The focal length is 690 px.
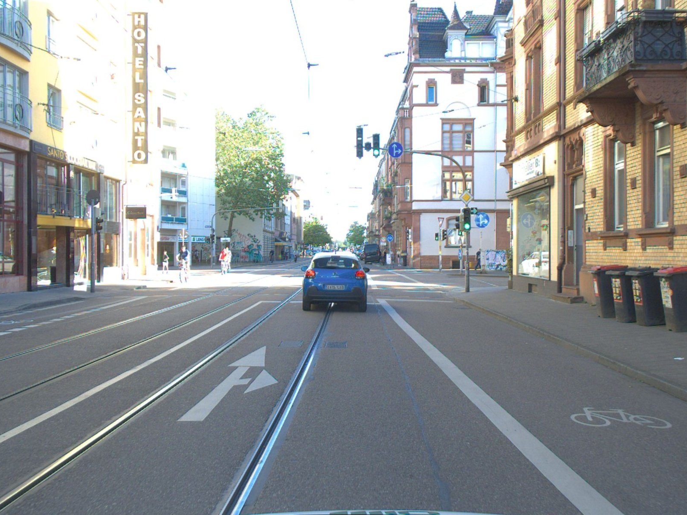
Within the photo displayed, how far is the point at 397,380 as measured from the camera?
8240 mm

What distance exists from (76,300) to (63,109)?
8982mm

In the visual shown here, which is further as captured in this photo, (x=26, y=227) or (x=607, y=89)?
(x=26, y=227)

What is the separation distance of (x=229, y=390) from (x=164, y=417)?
1.20m

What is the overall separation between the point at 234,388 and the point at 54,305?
14.9m

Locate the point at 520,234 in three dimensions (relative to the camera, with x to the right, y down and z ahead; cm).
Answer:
(638, -80, 2491)

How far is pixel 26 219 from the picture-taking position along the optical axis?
83.3 feet

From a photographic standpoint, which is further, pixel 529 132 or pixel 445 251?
pixel 445 251

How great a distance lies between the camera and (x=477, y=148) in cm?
5971

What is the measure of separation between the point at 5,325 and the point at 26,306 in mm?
4995

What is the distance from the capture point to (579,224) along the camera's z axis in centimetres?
1991

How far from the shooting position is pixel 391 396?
7.43m

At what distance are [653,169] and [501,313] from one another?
15.8 ft

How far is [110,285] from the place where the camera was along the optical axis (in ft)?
98.6

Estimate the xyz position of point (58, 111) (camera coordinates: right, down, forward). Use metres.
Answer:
(-11.51, -5.63, 28.08)

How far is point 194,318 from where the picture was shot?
627 inches

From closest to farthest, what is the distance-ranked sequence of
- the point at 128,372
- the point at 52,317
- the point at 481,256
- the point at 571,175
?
the point at 128,372, the point at 52,317, the point at 571,175, the point at 481,256

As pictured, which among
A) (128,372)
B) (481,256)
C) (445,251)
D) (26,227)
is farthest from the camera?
(445,251)

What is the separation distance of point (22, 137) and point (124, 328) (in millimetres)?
13822

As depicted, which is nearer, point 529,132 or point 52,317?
point 52,317

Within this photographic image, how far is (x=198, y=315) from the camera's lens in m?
17.0

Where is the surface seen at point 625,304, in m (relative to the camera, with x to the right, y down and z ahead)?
(5.59, 0.89, 13.72)

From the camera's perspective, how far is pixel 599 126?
17.3m
